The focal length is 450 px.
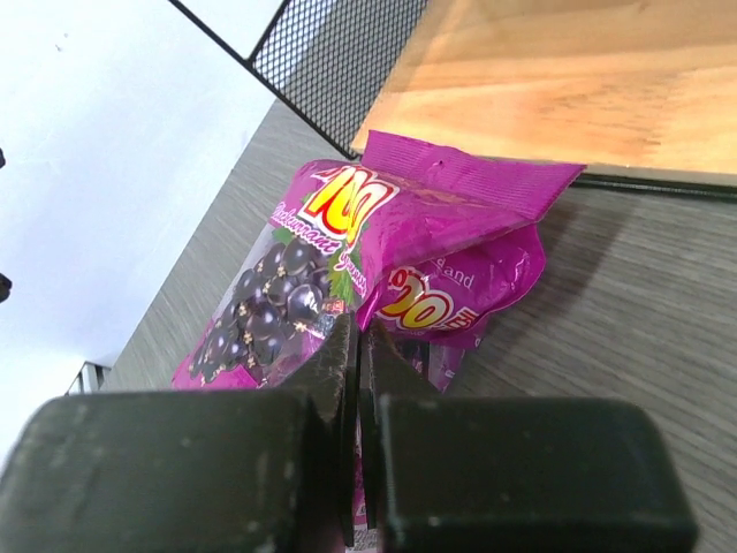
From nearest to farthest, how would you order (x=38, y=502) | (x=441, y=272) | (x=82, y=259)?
(x=38, y=502) < (x=441, y=272) < (x=82, y=259)

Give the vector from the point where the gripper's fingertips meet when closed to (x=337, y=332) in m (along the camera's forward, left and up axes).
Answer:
(-0.023, 0.006, 0.002)

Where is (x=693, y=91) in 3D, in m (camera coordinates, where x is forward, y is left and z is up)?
(0.159, -0.115, 0.066)

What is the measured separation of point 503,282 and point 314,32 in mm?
201

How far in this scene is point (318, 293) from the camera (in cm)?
16.4

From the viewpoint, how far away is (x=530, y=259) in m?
0.156

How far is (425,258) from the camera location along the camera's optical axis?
0.137m

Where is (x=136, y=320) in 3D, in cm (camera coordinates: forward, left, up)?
(53.0, 27.6, -5.3)

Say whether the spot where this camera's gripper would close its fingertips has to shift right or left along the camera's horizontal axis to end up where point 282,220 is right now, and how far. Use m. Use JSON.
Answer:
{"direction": "left", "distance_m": 0.035}

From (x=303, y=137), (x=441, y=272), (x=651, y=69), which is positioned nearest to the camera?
(x=441, y=272)

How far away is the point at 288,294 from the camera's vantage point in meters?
0.171

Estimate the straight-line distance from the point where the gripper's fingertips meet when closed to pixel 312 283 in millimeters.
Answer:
29

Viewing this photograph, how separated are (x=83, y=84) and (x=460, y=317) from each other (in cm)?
45.0

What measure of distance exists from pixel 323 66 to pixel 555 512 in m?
0.289

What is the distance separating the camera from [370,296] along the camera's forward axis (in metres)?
0.134

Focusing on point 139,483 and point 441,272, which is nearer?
point 139,483

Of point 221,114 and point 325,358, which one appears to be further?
point 221,114

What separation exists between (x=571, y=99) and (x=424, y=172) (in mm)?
73

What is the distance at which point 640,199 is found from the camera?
172mm

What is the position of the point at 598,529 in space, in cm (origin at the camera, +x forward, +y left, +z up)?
(2.9, -1.5, -1.6)

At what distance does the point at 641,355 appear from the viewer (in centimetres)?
15.0

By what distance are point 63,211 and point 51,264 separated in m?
0.059

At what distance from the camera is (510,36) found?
0.774 feet

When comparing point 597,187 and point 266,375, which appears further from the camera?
point 597,187

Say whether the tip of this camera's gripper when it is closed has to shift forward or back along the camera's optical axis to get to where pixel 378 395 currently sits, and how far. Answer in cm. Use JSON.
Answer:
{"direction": "back", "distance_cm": 6.8}

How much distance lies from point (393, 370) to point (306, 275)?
0.081 meters

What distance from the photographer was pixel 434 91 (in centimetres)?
26.1
